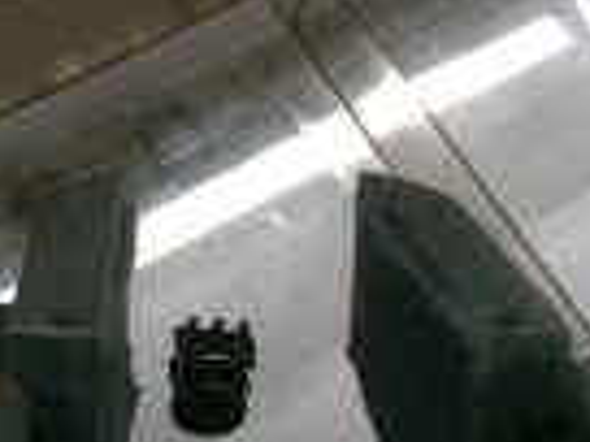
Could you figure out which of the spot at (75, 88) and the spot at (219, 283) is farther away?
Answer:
The spot at (219, 283)
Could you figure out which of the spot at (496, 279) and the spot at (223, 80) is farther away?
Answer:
The spot at (223, 80)
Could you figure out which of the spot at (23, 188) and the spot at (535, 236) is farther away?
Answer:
The spot at (535, 236)
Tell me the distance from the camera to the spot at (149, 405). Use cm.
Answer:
16.1 centimeters
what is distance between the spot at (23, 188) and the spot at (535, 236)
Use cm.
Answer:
9.8 centimeters
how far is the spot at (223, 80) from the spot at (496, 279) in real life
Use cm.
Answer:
8.9 centimeters
